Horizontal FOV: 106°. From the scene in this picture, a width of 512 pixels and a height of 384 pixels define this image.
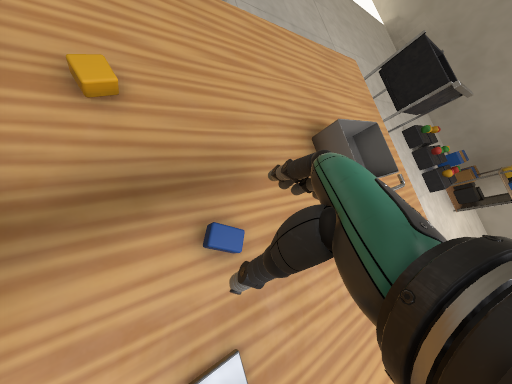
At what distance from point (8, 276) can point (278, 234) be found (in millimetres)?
250

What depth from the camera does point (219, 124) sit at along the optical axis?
350 millimetres

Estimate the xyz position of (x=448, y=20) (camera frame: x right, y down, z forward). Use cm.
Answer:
(452.1, -402.8, 455.8)

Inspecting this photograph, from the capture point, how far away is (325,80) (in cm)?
62.5

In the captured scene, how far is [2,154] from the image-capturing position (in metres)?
0.196

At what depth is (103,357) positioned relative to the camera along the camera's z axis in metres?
0.191

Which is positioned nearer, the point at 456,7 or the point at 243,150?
the point at 243,150

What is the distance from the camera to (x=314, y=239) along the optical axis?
0.094 metres

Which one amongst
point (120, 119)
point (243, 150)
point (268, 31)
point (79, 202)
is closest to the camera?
point (79, 202)

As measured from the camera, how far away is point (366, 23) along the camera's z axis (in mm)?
4546

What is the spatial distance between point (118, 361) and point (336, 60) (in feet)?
3.117

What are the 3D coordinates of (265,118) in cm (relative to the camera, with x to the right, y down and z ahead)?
(2.1, -15.9, 42.0)

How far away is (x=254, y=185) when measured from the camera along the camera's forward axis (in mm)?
351

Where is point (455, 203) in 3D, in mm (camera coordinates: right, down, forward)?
(3942, 227, 3834)

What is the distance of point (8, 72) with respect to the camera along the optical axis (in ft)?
0.712

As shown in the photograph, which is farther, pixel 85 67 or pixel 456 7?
pixel 456 7

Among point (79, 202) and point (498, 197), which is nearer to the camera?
point (79, 202)

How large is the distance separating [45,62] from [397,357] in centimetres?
40.6

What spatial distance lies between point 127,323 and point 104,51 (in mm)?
360

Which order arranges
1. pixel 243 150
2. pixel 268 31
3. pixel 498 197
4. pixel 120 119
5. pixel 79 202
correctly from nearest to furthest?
pixel 79 202, pixel 120 119, pixel 243 150, pixel 268 31, pixel 498 197

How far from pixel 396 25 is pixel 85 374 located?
805.7cm

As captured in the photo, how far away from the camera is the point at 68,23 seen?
0.266 metres

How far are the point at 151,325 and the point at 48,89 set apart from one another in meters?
0.302
